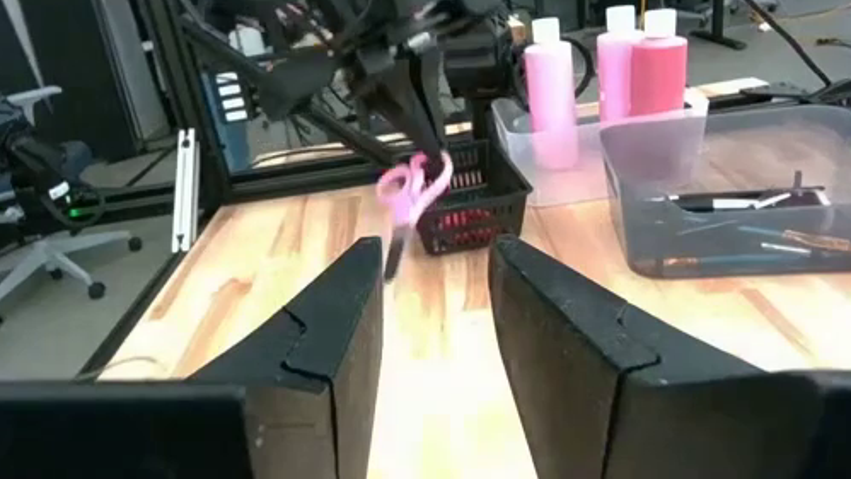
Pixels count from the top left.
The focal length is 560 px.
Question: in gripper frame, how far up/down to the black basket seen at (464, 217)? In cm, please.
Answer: 15.1 cm down.

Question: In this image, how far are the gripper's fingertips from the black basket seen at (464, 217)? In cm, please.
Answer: Around 38.4 cm.

